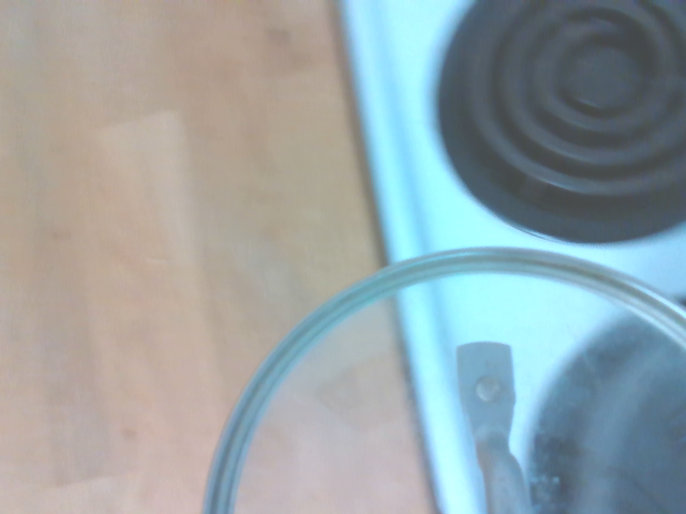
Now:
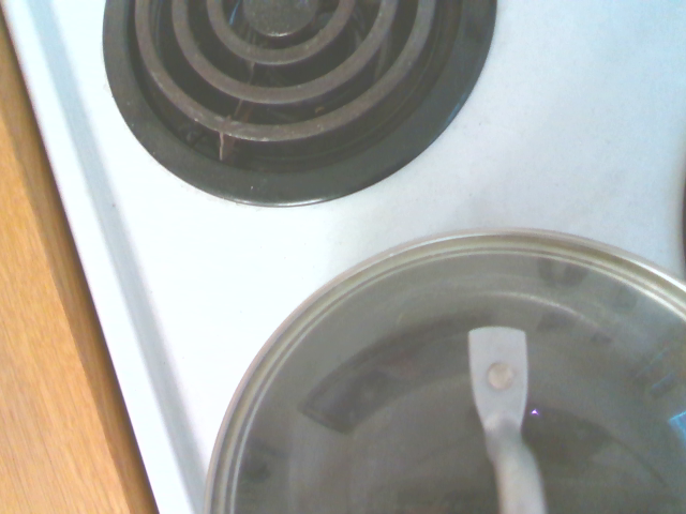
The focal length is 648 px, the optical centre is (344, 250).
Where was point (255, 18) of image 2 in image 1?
[573, 85]
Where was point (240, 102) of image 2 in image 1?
[553, 153]
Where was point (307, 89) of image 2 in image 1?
[616, 153]
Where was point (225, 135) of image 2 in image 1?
[535, 178]
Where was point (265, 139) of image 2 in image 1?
[573, 189]
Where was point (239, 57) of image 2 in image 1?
[554, 115]
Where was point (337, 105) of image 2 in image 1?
[637, 170]
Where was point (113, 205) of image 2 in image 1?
[422, 220]
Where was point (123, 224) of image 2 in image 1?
[429, 237]
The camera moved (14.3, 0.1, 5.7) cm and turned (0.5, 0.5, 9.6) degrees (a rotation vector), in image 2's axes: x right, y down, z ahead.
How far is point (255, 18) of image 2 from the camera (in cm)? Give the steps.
Match in image 1: (573, 85)
Lens distortion: small
With the camera's turn undone = (573, 85) rotated by (-0.5, -0.5, -9.6) degrees = (536, 56)
Disparity in x = 536 − 255 = 281 px
Pixels from centre = 536 − 344 = 192 px
Depth = (focal length × move right − pixels from centre × move ahead) / disparity = (648 × 14.3 − 192 × 5.7) / 281 = (9266.4 − 1094.4) / 281 = 8172 / 281 = 29.1 cm
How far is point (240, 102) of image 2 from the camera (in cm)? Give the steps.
Match in image 1: (553, 153)
Lens distortion: small
With the camera's turn undone = (553, 153) rotated by (-0.5, -0.5, -9.6) degrees = (528, 126)
Disparity in x = 528 − 240 = 288 px
Pixels from centre = 528 − 344 = 184 px
Depth = (focal length × move right − pixels from centre × move ahead) / disparity = (648 × 14.3 − 184 × 5.7) / 288 = (9266.4 − 1048.8) / 288 = 8217.6 / 288 = 28.5 cm
